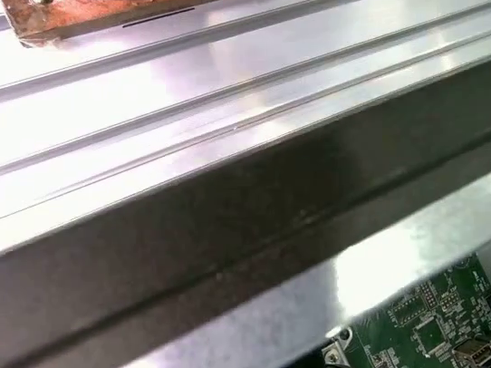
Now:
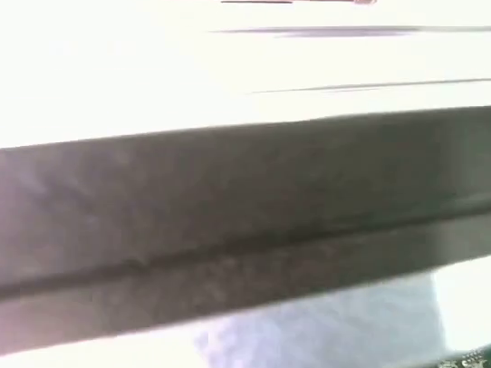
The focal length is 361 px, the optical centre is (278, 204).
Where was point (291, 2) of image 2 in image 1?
[193, 8]
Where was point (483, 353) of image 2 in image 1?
[459, 294]
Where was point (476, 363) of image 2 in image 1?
[455, 306]
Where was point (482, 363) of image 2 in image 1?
[460, 304]
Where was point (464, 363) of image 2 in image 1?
[443, 308]
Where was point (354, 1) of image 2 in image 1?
out of view
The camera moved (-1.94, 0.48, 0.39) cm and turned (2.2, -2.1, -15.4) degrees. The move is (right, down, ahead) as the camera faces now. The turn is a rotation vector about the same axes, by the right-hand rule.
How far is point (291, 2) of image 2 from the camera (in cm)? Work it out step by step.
Match in image 1: (193, 8)
Lens distortion: small
With the camera's turn undone = (193, 8) rotated by (-2.2, 2.1, 15.4) degrees = (260, 13)
Disparity in x = 260 - 291 = -31 px
Pixels from centre = 260 - 278 = -18 px
Depth = (focal length * move right - pixels from centre * move ahead) / disparity = (361 * (-1.94) - (-18) * 0.39) / (-31) = (-700.34 - (-7.02)) / (-31) = -693.32 / (-31) = 22.4 cm
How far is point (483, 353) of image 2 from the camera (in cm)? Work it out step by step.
Match in image 1: (459, 294)
Lens distortion: small
With the camera's turn undone = (459, 294) rotated by (-2.2, 2.1, 15.4) degrees = (445, 359)
Disparity in x = 445 - 483 = -38 px
Pixels from centre = 445 - 278 = 167 px
Depth = (focal length * move right - pixels from centre * move ahead) / disparity = (361 * (-1.94) - 167 * 0.39) / (-38) = (-700.34 - 65.13) / (-38) = -765.47 / (-38) = 20.1 cm
